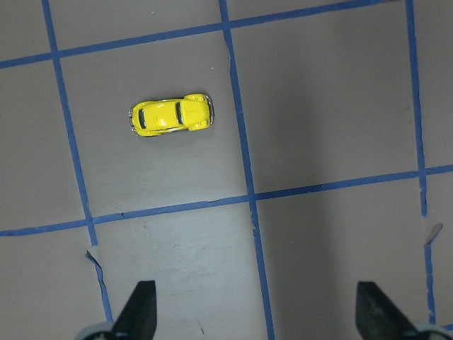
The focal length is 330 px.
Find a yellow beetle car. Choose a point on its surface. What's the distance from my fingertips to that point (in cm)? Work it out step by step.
Where the fingertips would meet: pixel (253, 288), depth ≈ 16.0 cm
Yellow beetle car: pixel (191, 112), depth ≈ 43.1 cm
Forward = object depth - fingertip depth = 43.1 - 16.0 = 27.1 cm
Right of the fingertips ≈ -6.2 cm
Down from the fingertips ≈ -13.3 cm
Distance = √(forward² + right² + down²) = √(27.1² + (-6.2)² + (-13.3)²) = 30.8 cm
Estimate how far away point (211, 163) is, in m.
0.470
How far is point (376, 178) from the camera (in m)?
0.464
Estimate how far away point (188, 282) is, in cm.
49.4
